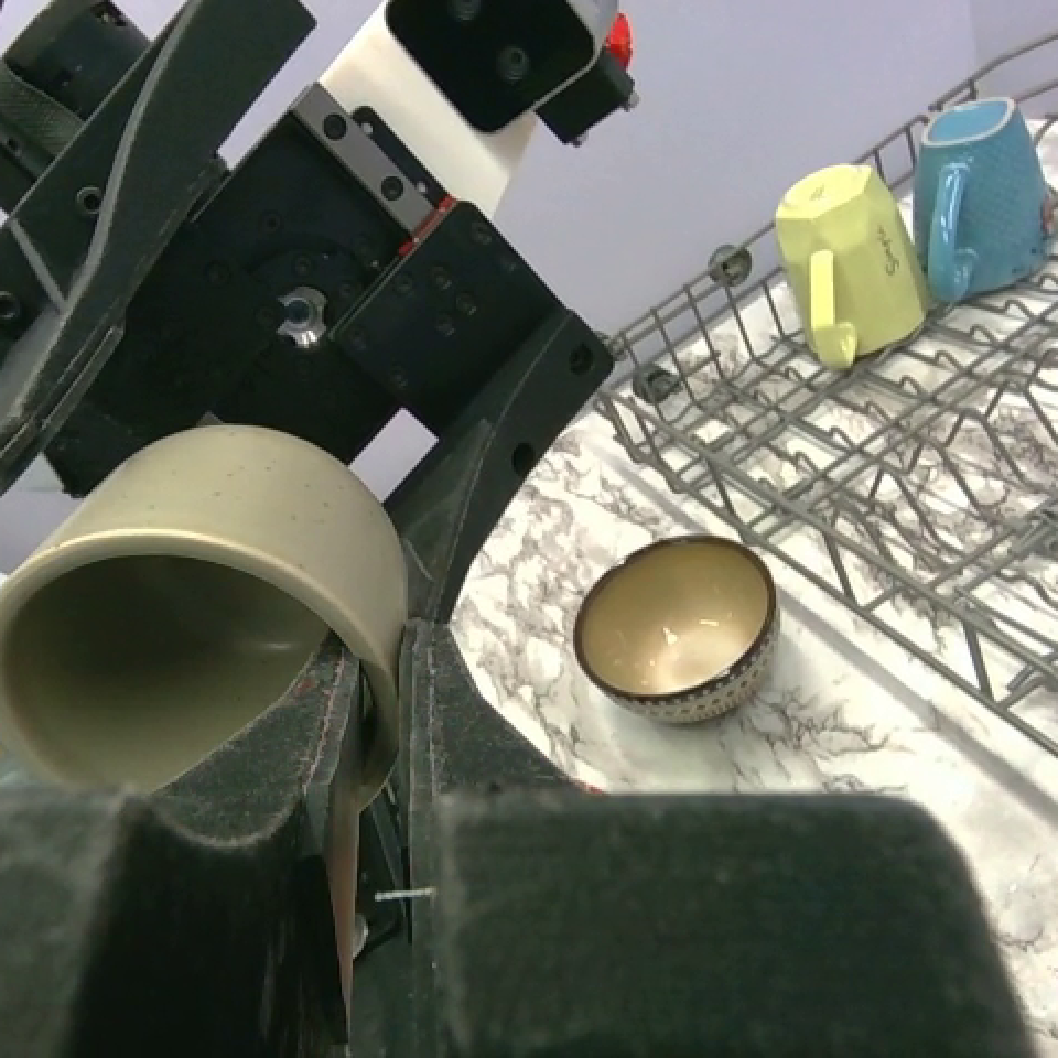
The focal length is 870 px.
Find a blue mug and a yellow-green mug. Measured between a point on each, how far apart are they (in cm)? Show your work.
Blue mug: pixel (981, 186), depth ~ 54.4 cm
Yellow-green mug: pixel (845, 241), depth ~ 55.6 cm
Offset in the image plane ~ 8.8 cm
Depth offset = 55.6 - 54.4 = 1.2 cm
Total distance = sqrt(offset in the image plane**2 + depth offset**2) = sqrt(8.8**2 + 1.2**2) = 8.9 cm
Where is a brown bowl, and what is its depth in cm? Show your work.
Pixel: (677, 627)
Edge pixels: (576, 629), (776, 629)
Apparent size = 776 - 576 = 200 px
True size ~ 11.2 cm
Distance = focal length * true size / apparent size = 870 * 11.2 / 200 = 48.7 cm
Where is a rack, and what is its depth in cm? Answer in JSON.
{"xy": [942, 483], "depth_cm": 50.8}
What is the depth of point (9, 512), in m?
0.704
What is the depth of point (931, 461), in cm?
52.3
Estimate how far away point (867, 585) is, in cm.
48.6
